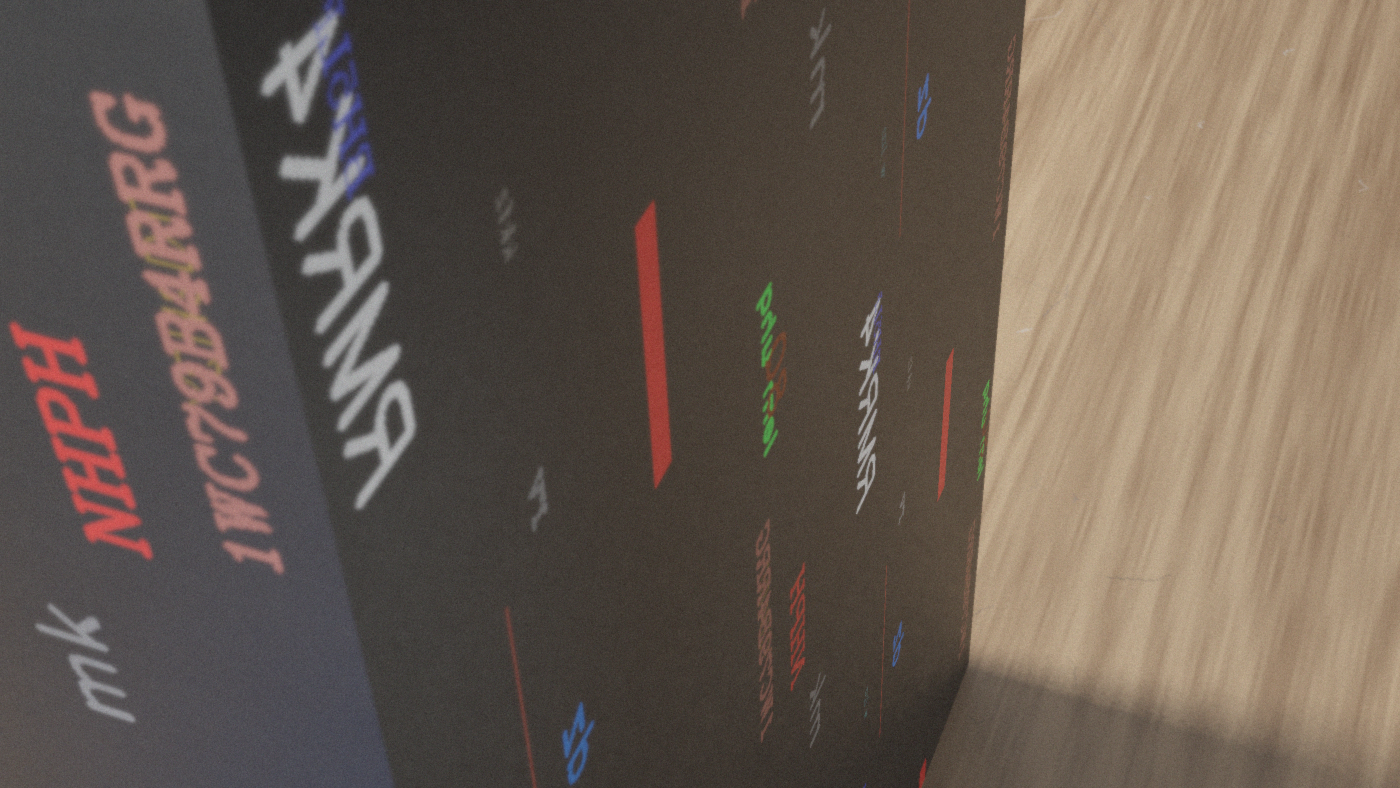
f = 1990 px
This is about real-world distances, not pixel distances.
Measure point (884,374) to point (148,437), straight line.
6 inches.
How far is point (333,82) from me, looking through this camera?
4 inches.
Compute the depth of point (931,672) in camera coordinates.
14 inches.
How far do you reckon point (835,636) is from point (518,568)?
5 inches.
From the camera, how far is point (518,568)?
6 inches.
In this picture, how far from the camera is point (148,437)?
5 inches.
